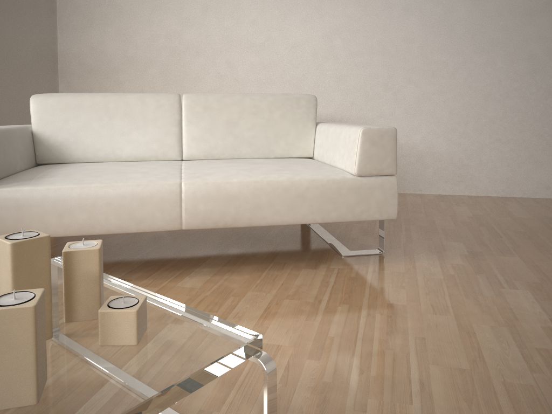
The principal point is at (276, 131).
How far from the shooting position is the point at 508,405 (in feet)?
3.38

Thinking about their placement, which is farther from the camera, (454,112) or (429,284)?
(454,112)

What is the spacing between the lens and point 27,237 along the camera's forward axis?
80cm

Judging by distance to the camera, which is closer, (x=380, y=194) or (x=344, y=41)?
(x=380, y=194)

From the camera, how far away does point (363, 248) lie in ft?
7.22

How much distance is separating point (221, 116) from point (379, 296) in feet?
4.01

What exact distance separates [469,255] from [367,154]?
2.23ft

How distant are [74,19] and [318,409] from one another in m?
4.16

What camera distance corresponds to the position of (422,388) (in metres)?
1.09

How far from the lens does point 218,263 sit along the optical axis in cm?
200

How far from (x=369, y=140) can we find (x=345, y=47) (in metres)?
1.94

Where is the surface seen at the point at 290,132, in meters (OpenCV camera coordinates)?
(0.08, 0.01, 2.50)

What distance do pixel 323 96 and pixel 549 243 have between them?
196 centimetres

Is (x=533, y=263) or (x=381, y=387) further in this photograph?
(x=533, y=263)

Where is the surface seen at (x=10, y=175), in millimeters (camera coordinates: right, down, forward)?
(-1098, 182, 1953)

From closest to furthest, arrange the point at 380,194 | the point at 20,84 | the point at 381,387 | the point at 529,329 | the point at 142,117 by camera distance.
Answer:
the point at 381,387, the point at 529,329, the point at 380,194, the point at 142,117, the point at 20,84

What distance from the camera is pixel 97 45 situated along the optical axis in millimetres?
4275

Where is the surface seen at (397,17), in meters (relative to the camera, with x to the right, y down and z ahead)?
(0.93, -0.88, 3.63)

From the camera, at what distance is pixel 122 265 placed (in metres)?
1.98

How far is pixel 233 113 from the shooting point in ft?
8.08

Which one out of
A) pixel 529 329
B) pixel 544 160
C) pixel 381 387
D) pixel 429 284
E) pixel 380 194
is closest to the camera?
pixel 381 387

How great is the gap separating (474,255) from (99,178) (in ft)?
5.32

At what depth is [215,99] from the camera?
2476 millimetres
